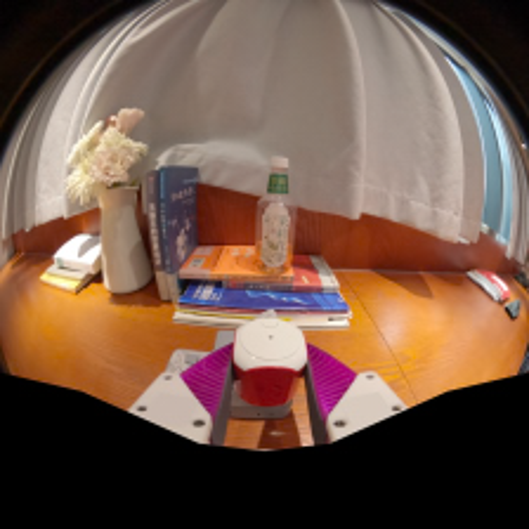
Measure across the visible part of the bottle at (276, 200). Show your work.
Physical size: about 19.5 cm
Endpoints: (271, 273), (280, 157)
Size in the image = sqrt((280 - 271)^2 + (273 - 157)^2) = 116 px
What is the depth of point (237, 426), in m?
0.17
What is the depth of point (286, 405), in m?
0.17
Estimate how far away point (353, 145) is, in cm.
27.9
